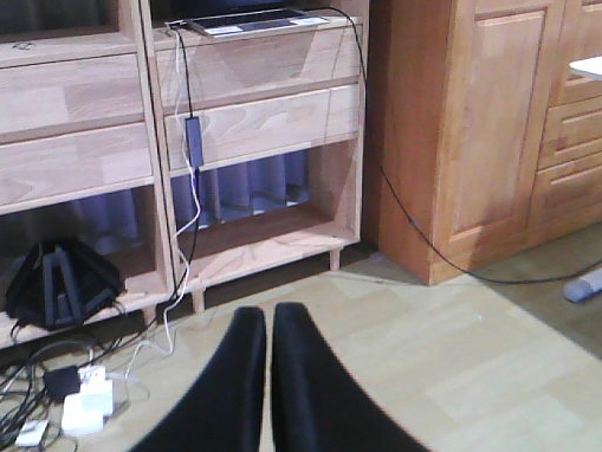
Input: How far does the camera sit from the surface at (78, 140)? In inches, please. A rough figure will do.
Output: 50 in.
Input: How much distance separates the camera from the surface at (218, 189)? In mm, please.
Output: 1928 mm.
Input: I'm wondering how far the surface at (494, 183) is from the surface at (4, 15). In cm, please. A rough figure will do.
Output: 141 cm.
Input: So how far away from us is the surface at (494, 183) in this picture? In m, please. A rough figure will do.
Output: 1.76 m.
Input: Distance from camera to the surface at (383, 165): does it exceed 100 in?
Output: No.
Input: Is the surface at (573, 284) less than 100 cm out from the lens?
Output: No.
